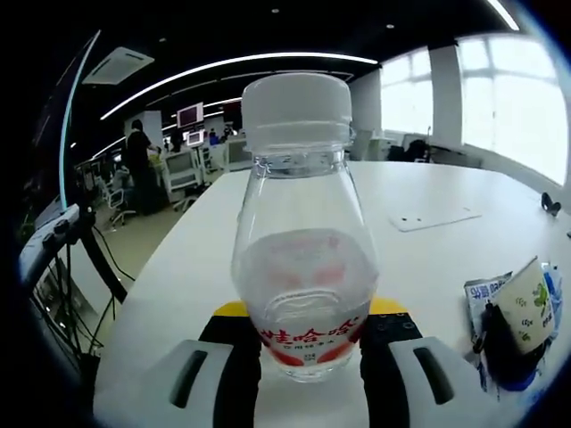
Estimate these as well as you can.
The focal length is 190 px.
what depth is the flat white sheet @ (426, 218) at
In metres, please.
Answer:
0.333 m
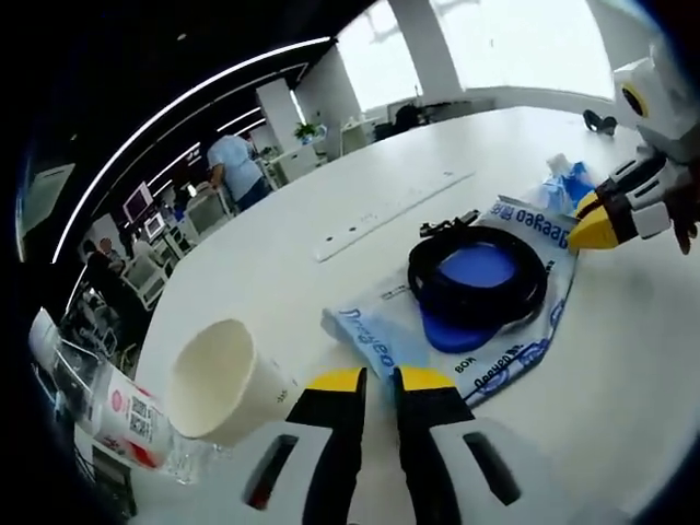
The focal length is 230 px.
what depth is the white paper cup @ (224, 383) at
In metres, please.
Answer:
0.103 m
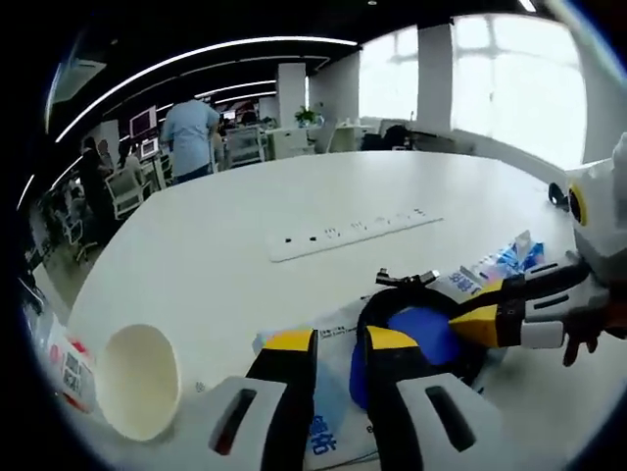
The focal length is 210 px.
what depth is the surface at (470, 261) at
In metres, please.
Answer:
0.233 m
